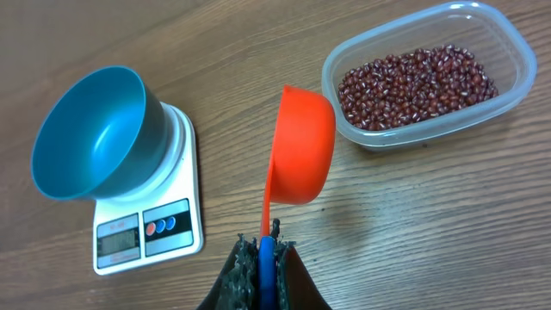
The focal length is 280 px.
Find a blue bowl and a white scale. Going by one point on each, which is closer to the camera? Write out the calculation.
Blue bowl: pixel (98, 151), depth ≈ 38.6 cm
White scale: pixel (148, 231), depth ≈ 33.5 cm
Comparison: 33.5 < 38.6
Closer to the camera: white scale
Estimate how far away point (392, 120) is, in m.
0.25
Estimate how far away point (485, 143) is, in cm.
26.8
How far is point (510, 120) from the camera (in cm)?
26.8
